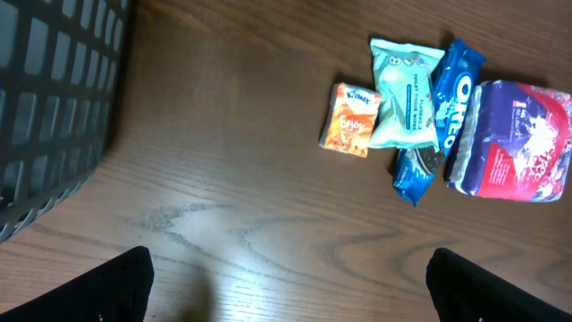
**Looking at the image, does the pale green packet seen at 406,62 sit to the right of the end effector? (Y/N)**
Y.

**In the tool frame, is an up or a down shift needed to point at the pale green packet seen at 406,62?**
Up.

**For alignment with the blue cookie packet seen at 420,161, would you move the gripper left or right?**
Right.

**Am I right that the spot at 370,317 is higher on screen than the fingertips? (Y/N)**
N.

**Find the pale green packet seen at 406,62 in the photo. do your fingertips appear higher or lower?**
Lower.

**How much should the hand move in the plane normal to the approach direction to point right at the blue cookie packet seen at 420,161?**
0.152 m to the right / 0.075 m down.

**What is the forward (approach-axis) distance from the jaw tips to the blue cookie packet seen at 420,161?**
0.230 m.

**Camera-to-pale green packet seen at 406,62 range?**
0.312 m.

